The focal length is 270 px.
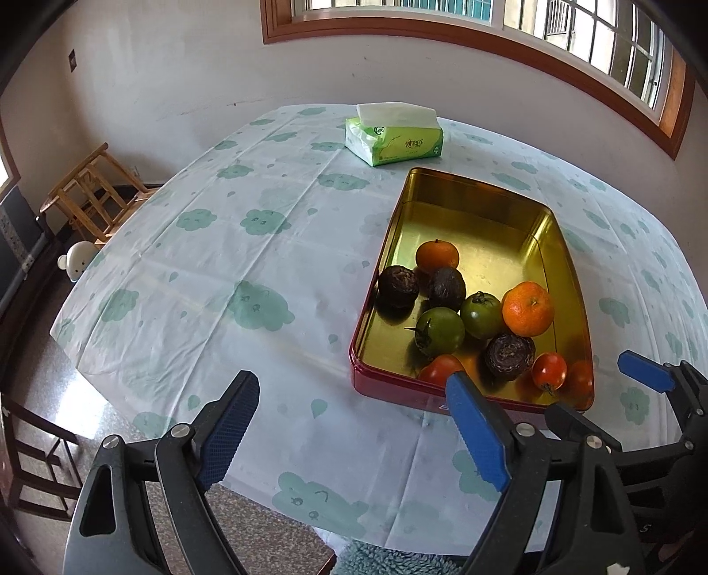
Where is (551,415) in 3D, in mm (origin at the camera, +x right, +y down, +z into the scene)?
(108, 62, 109)

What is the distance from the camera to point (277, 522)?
0.553 meters

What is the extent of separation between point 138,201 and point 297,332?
132.2 cm

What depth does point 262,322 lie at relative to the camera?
0.218 metres

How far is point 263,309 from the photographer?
22.5 cm

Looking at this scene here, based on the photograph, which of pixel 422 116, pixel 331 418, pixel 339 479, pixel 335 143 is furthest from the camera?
pixel 335 143

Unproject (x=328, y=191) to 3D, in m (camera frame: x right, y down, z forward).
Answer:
(-0.030, -0.138, 0.325)

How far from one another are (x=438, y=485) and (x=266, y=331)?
0.573 feet

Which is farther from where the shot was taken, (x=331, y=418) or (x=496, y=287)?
(x=496, y=287)

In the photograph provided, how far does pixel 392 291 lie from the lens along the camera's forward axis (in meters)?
0.206

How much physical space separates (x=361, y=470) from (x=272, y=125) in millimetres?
644

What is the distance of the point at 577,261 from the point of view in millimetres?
262

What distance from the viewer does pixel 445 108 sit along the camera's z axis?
2.173ft

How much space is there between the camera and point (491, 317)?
182 millimetres

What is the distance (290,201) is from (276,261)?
0.332 ft

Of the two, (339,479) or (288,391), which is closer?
(339,479)

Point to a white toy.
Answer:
[76, 262]

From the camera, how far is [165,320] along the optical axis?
218mm
